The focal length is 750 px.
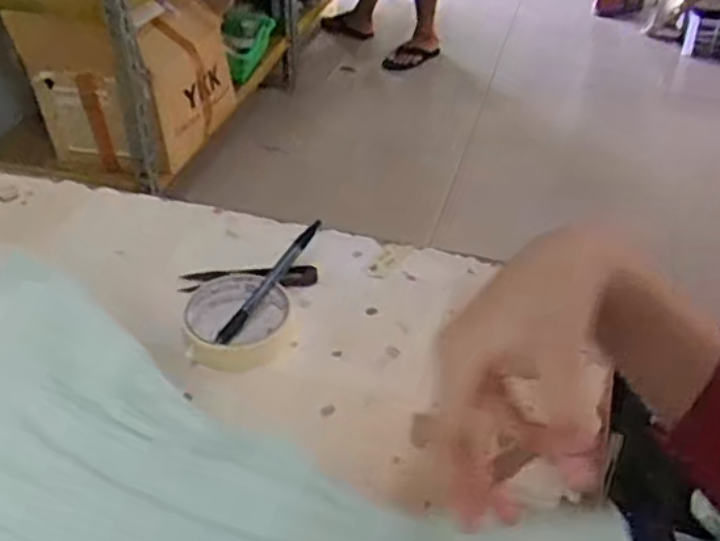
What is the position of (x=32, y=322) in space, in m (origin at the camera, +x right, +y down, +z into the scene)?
(-0.217, 0.034, 0.500)

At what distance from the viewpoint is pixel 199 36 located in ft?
6.294

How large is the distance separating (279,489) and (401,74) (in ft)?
7.514

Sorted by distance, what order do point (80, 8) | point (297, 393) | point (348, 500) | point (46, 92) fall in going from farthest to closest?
point (46, 92) > point (80, 8) > point (297, 393) > point (348, 500)

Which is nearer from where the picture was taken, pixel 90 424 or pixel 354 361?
pixel 90 424

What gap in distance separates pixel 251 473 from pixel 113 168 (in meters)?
1.502

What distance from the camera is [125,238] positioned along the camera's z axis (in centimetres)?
71.0

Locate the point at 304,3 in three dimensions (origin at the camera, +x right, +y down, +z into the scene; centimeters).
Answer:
(-19.5, -93.2, 262.5)

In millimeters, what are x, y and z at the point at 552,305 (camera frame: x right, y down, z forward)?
(94, 17, 366)

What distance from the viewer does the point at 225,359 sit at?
56.7cm

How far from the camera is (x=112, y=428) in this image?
46.8cm

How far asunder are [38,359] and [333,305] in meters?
0.233

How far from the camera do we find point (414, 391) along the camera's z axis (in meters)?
0.551

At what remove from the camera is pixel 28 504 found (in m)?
0.398

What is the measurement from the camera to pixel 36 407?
1.494 ft

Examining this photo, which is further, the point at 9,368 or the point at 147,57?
the point at 147,57

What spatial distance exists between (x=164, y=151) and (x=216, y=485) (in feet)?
4.548

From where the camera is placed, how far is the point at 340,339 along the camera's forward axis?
1.954 feet

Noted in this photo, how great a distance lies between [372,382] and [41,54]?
55.39 inches

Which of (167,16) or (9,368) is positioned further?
(167,16)

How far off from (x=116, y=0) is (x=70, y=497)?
1303mm

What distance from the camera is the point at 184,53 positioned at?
1820mm

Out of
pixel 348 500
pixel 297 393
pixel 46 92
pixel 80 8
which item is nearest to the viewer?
pixel 348 500
